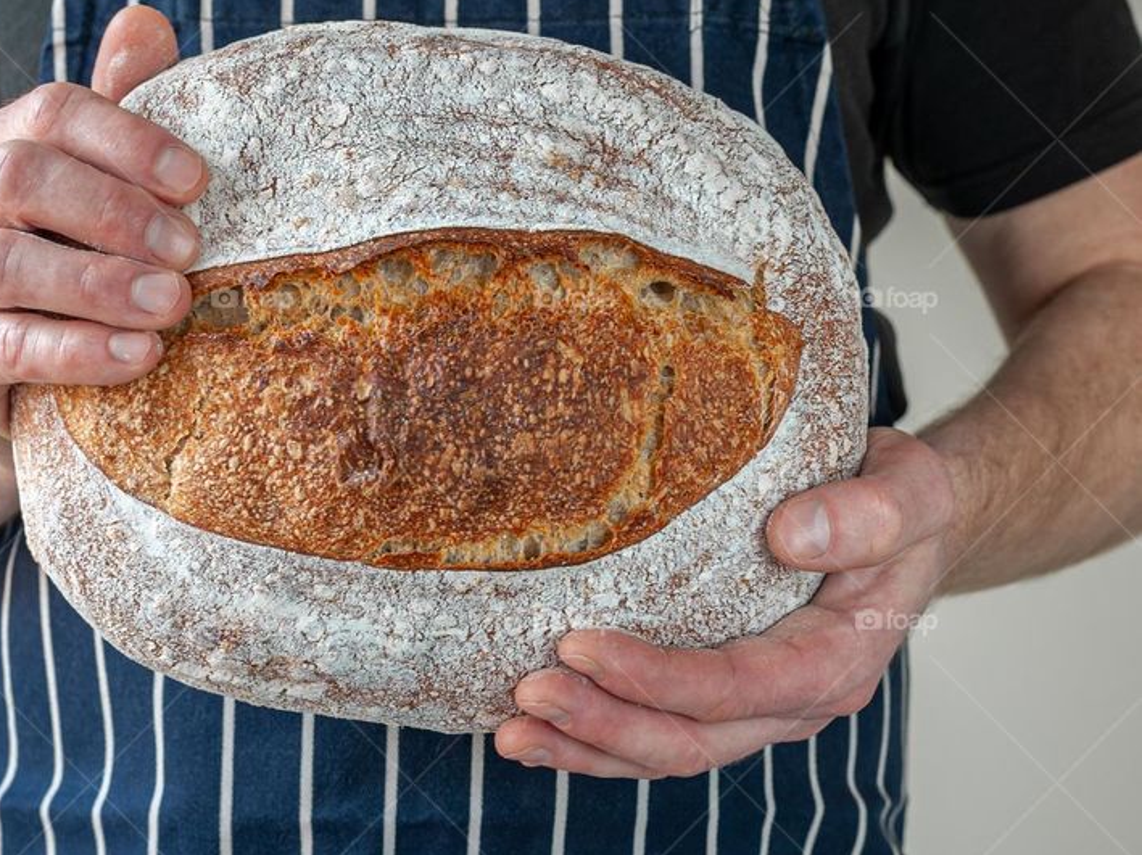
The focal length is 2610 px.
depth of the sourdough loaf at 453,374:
819 millimeters
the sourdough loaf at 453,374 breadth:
275 millimeters
